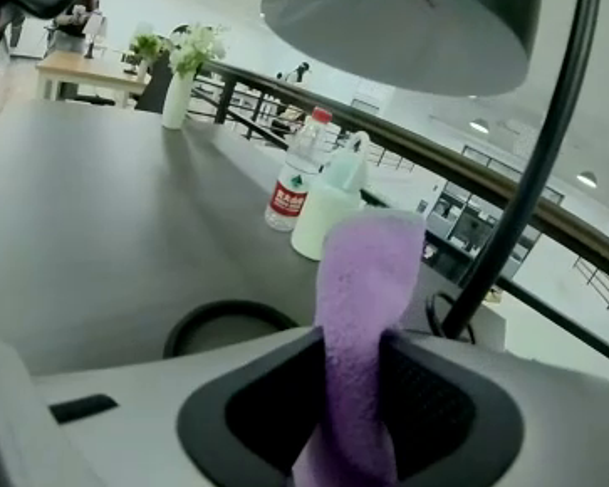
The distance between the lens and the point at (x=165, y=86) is 1101mm.
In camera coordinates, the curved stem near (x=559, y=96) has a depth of 57mm.
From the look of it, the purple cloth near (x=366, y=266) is 101mm from the camera.
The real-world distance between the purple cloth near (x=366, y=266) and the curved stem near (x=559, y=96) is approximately 107mm.
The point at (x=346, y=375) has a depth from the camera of 99mm.
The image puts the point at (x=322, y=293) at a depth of 108mm.
